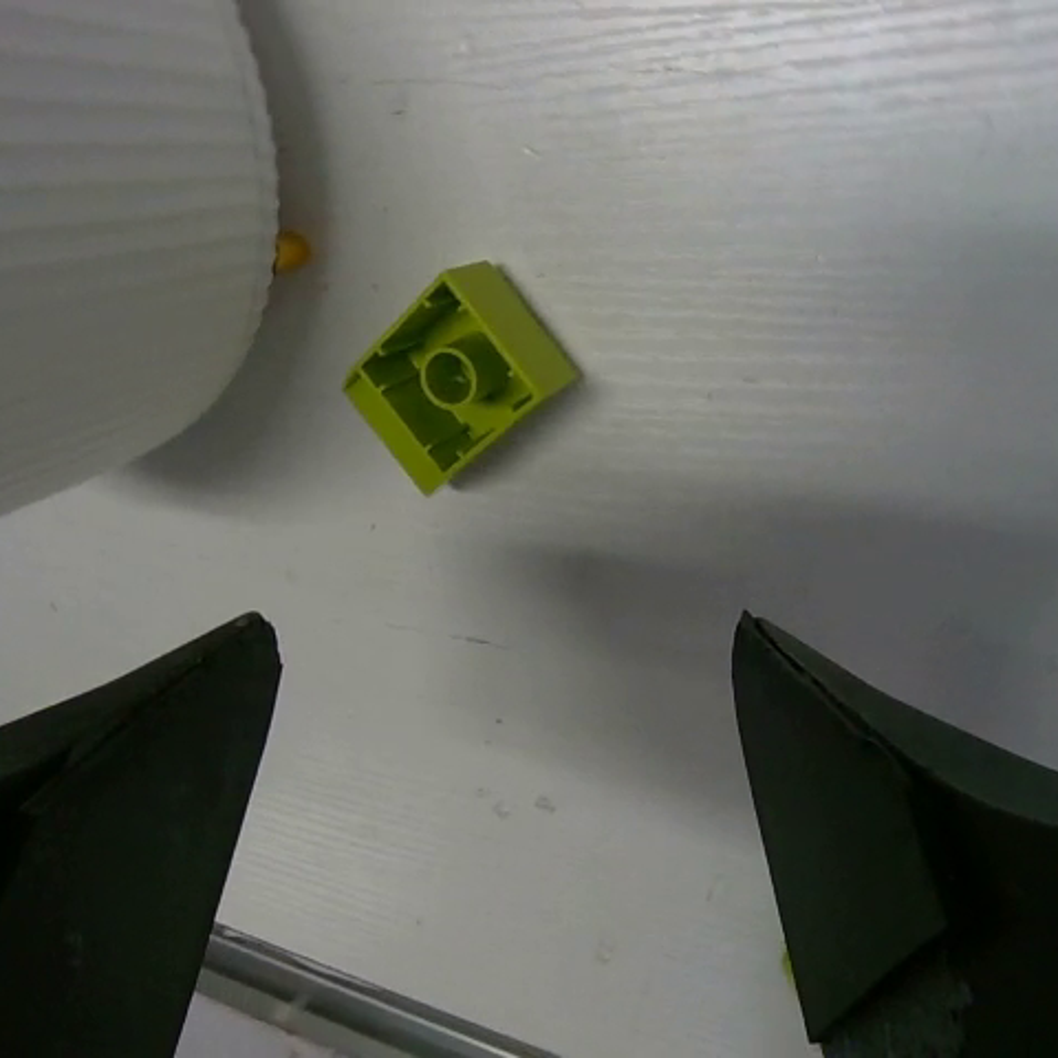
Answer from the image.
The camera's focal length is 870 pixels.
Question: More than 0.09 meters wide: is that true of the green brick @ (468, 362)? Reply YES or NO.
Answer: NO

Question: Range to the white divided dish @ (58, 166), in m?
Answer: 0.129 meters

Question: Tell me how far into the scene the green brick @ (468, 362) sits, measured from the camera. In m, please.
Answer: 0.174 meters

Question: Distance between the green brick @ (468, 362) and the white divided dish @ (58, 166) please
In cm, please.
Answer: 7.6 centimeters

